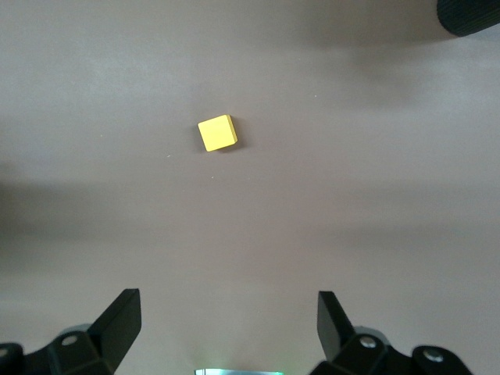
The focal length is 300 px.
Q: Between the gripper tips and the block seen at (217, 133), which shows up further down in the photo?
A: The gripper tips
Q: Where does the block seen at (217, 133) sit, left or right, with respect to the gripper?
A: Left
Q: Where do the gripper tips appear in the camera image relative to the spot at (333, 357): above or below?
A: Above
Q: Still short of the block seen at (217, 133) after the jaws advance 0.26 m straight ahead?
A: Yes
